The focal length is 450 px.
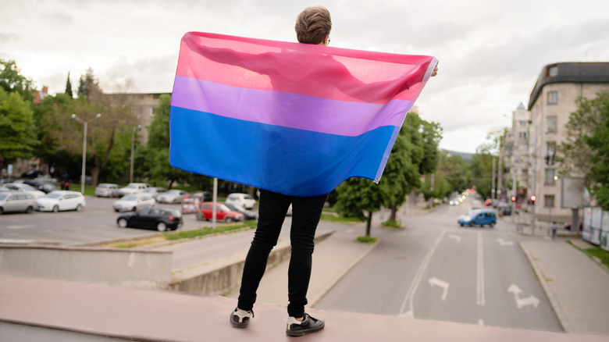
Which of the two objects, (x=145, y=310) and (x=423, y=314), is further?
(x=423, y=314)

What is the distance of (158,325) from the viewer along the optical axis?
9.20ft

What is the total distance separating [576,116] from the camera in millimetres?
37094

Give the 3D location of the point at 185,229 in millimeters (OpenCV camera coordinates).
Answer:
(-7884, 3903, 29594)

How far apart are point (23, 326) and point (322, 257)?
934 inches

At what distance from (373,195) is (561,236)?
19.8 m

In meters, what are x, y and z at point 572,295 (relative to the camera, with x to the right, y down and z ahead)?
(10.87, 5.05, 18.11)

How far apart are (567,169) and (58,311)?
43.9 meters

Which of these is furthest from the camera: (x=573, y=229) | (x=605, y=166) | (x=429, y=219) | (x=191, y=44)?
(x=429, y=219)

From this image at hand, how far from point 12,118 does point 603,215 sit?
3790 cm

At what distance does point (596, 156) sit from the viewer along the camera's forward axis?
2998 centimetres

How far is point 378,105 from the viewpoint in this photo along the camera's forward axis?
311cm

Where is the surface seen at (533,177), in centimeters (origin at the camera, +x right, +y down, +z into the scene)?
(2287, 66, 4459)

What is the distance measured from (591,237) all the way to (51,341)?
3766 centimetres

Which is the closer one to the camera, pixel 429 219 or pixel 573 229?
pixel 573 229

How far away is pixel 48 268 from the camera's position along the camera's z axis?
888 centimetres

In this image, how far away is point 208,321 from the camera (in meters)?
2.96

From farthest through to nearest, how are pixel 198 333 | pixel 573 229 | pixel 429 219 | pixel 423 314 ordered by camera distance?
pixel 429 219 → pixel 573 229 → pixel 423 314 → pixel 198 333

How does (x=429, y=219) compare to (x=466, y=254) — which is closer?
(x=466, y=254)

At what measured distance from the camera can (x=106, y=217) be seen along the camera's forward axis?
33.5 metres

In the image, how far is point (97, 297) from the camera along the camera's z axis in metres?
3.40

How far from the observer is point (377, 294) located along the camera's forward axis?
61.3 ft

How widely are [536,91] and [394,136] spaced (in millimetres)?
68102
